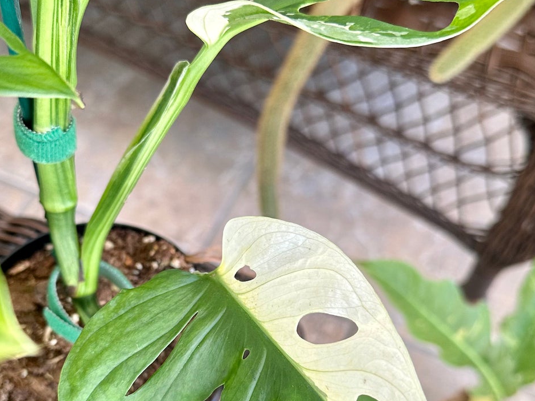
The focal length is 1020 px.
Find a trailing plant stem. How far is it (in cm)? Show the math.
Pixel: (138, 163)
Edge pixels: (76, 299), (237, 31)
Apparent size = √((237 - 76)² + (299 - 31)²) = 313 px
Physical size ≈ 15.3 cm
Distance = focal length × physical size / apparent size = 1020 × 15.3 / 313 = 49.9 cm
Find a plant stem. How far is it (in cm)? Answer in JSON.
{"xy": [56, 110], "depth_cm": 45.9}
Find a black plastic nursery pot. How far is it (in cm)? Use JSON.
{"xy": [28, 297], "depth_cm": 63.4}
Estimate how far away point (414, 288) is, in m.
0.83
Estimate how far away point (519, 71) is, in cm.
91.6
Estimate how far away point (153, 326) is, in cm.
47.7
